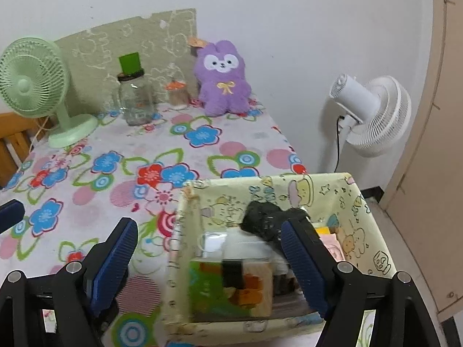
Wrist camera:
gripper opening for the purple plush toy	4.7 inches
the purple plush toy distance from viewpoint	21.5 inches
